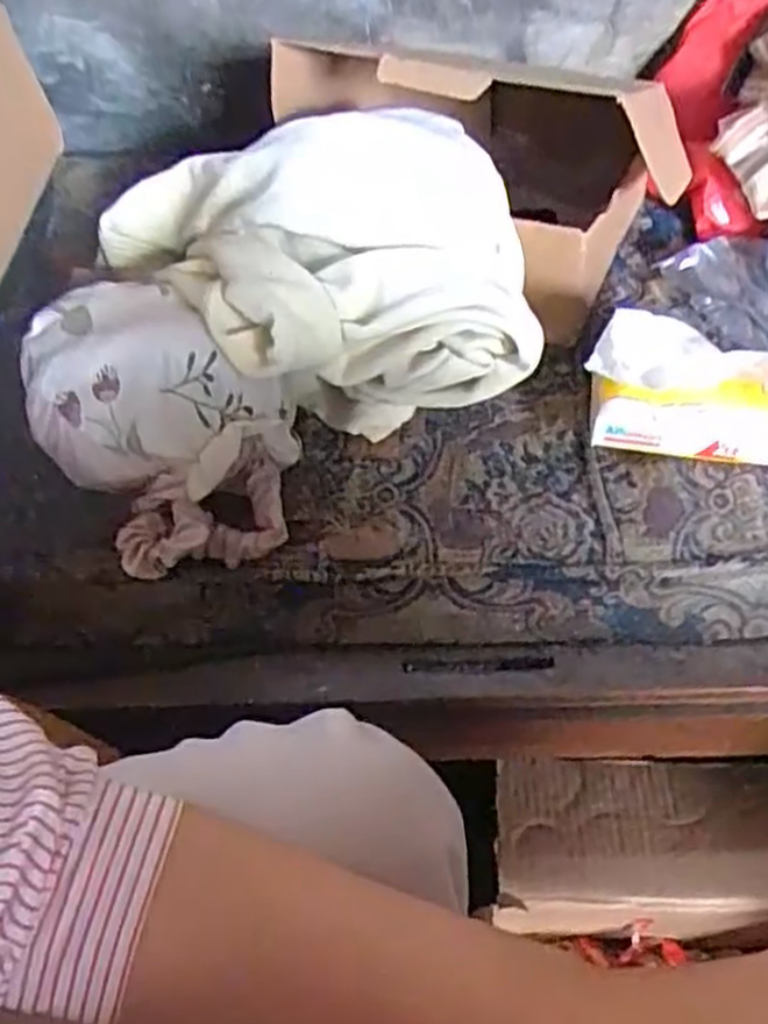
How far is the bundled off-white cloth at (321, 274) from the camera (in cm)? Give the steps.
Edge pixels: (98, 262), (524, 262)
Physical size ≈ 30.1 cm
Apparent size = 524 - 98 = 426 px
Focal length ≈ 860 px
Depth = focal length * physical size / apparent size = 860 * 30.1 / 426 = 60.8 cm
